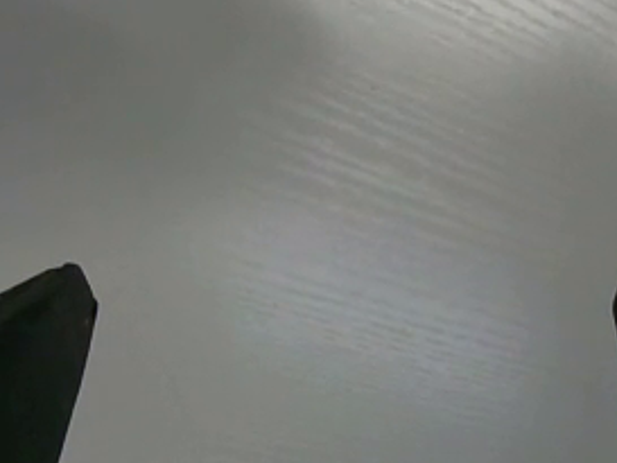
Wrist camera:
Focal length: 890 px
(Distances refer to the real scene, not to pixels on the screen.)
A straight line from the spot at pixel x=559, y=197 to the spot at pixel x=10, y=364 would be 19.3 centimetres long.
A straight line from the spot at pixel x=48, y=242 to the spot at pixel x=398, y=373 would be 11.7 centimetres long.
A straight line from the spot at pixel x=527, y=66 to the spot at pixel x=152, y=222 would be 11.7 centimetres long.
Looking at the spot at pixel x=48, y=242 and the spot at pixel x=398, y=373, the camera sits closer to the spot at pixel x=48, y=242.
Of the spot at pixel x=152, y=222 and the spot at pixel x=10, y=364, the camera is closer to the spot at pixel x=10, y=364.
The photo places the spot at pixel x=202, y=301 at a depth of 26.8 centimetres.
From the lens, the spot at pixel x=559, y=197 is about 27.4 centimetres away.
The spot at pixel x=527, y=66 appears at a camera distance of 25.3 centimetres.
